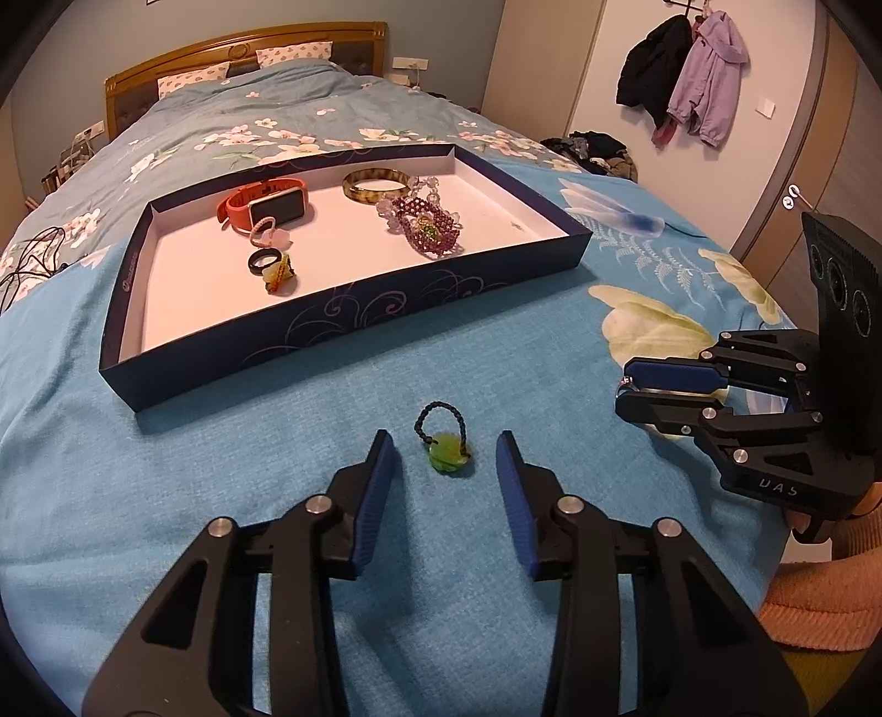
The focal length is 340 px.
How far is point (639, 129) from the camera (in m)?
1.222
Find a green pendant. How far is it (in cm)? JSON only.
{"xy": [445, 456], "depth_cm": 12.3}
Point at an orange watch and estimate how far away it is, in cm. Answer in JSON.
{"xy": [283, 200], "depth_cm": 19.9}
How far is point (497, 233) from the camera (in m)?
0.245
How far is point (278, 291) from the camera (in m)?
0.171
